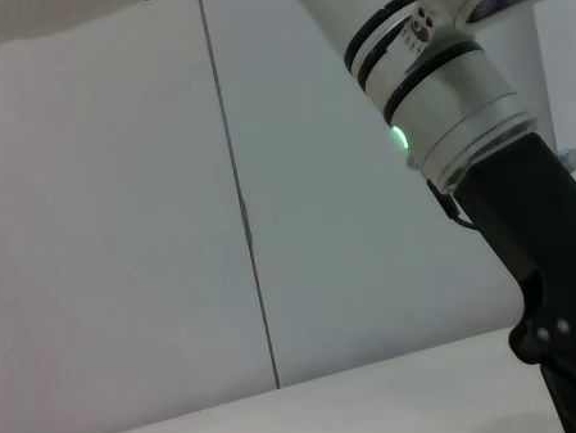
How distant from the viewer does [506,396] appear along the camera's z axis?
2.276 feet

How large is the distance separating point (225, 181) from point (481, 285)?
13.07 inches

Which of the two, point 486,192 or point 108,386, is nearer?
point 486,192

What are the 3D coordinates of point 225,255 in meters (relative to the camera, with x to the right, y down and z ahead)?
(-0.066, 0.041, 0.821)

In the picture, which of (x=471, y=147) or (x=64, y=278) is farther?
(x=64, y=278)

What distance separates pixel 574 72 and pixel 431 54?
0.534 meters

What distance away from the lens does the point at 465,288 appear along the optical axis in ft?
2.961

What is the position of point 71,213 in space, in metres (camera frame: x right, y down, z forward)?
(-0.212, -0.002, 0.780)

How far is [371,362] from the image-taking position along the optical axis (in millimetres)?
884

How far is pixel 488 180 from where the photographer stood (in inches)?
14.45

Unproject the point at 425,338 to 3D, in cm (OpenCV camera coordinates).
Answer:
(16.0, 14.2, 89.7)

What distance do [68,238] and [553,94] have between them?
554 millimetres

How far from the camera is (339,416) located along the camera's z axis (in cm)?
72.7

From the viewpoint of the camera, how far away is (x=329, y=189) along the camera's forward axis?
0.841 meters

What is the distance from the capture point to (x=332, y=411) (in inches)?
29.40

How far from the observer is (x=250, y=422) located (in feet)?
2.503

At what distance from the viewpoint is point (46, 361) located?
79.4 cm

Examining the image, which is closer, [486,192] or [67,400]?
[486,192]

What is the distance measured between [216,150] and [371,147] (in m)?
0.171

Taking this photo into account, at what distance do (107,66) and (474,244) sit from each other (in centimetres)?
45.0

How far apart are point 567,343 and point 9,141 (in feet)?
1.888
